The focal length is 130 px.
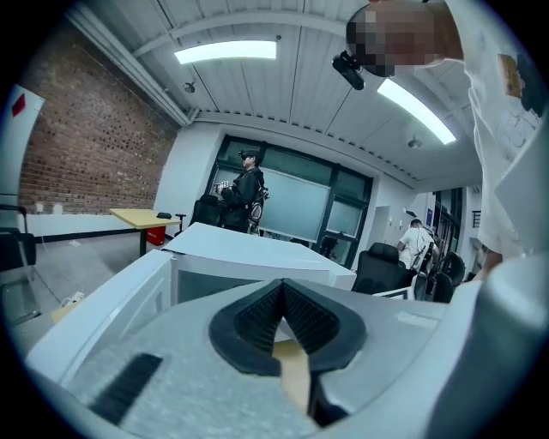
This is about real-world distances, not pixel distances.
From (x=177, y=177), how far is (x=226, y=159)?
1.09 m

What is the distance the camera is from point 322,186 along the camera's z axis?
99.21 inches

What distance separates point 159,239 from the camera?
1788mm

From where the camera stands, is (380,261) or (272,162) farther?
(272,162)

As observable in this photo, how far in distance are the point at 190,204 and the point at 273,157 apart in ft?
6.17

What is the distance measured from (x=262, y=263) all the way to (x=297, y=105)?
2329 mm

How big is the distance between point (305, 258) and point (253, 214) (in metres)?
1.03

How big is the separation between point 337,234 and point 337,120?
2124 mm

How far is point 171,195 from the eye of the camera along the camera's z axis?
2.15 m

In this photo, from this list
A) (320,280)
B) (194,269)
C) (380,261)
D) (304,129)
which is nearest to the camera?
(194,269)

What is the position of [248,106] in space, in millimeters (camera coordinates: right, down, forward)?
(-500, -1979, 1843)

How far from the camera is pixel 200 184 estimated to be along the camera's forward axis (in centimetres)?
218.0

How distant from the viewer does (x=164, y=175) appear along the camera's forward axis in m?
2.13

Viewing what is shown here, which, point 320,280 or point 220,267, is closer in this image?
point 220,267

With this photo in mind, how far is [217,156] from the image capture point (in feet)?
7.90

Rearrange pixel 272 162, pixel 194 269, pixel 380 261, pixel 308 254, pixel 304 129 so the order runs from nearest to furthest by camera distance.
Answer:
pixel 194 269, pixel 308 254, pixel 380 261, pixel 304 129, pixel 272 162

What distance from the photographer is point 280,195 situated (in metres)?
2.50

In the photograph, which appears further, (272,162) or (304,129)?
(272,162)

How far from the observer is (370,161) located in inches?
85.52

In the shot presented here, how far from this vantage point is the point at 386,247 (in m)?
1.10

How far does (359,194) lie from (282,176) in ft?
5.78

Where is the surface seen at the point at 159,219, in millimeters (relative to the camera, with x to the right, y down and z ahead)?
(-1230, 8, 1083)

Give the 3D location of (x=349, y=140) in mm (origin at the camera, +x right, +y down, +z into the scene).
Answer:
(1378, -1483, 2041)
